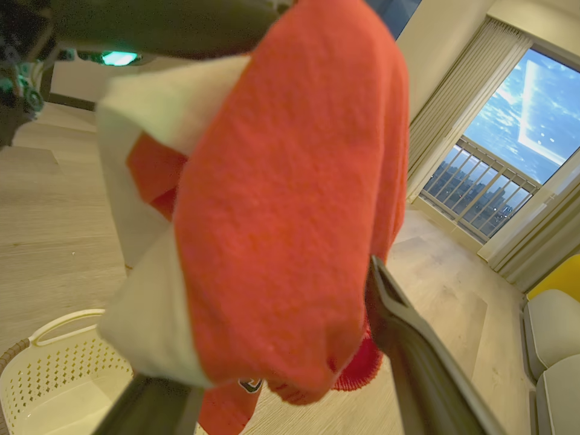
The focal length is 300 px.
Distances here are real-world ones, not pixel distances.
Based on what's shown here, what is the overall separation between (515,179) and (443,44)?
1644 mm

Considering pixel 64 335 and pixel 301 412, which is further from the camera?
pixel 301 412

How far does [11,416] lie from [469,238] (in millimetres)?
3728

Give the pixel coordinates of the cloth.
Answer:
(286, 180)

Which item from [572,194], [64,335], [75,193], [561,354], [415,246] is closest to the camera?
[64,335]

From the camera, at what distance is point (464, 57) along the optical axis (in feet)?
10.612

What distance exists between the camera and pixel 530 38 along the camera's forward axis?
2.904 meters

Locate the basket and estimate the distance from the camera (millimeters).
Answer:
(51, 363), 442 millimeters

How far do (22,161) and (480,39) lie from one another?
402.3 cm

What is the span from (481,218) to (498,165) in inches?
24.56

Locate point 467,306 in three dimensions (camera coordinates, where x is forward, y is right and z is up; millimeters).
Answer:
(1798, 1083, -543)

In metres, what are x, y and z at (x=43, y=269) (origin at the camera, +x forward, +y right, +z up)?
(0.656, -0.538, -0.113)

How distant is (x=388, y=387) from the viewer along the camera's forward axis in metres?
0.887

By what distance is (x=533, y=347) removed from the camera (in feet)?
5.138

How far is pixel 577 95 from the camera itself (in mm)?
2873

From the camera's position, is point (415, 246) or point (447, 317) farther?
point (415, 246)

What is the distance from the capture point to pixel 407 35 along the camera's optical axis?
2439mm

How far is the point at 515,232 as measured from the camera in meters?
3.048

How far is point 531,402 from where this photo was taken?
1256 millimetres
